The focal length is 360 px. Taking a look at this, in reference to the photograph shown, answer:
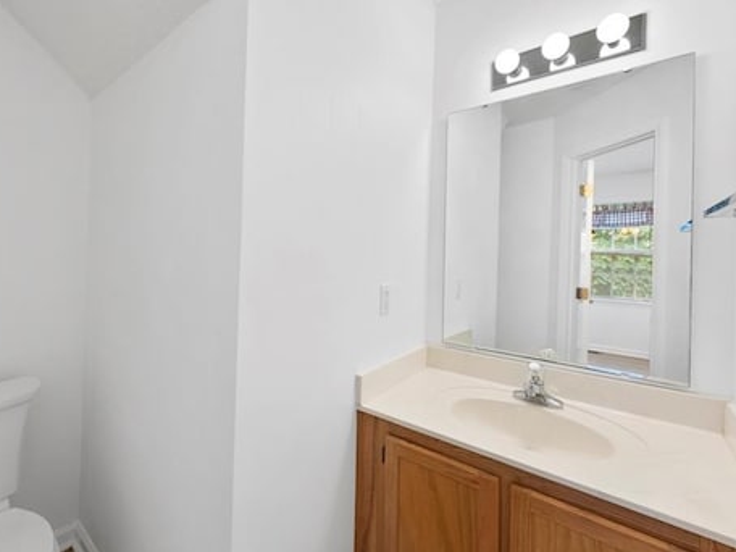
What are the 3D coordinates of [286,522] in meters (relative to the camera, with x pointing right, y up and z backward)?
(-0.24, -0.70, -1.06)

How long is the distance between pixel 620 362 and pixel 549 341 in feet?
0.74

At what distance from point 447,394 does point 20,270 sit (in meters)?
1.81

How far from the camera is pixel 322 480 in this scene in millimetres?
1188

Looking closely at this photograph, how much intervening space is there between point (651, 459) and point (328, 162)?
3.99ft

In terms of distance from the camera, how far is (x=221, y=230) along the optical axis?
0.90 m

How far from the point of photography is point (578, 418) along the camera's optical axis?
1355 mm

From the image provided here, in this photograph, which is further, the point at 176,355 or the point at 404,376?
the point at 404,376

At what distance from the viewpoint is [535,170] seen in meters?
1.59

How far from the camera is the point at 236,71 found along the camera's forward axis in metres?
0.85

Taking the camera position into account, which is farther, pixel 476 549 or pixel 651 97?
pixel 651 97

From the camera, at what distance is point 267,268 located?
929 millimetres

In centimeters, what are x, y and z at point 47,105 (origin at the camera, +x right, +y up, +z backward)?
(-139, 74, -136)

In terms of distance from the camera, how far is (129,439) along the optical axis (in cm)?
130

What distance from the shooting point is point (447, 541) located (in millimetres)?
1178

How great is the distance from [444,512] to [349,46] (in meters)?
1.50

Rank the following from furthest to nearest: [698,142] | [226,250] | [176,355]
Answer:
[698,142]
[176,355]
[226,250]

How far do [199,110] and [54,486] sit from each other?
5.93 feet

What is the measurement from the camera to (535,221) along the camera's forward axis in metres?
1.60

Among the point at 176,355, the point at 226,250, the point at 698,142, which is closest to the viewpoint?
the point at 226,250

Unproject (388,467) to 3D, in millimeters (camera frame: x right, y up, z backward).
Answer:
(50, -628, -1271)

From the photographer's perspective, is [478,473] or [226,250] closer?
[226,250]

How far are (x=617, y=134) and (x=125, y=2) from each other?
174 centimetres
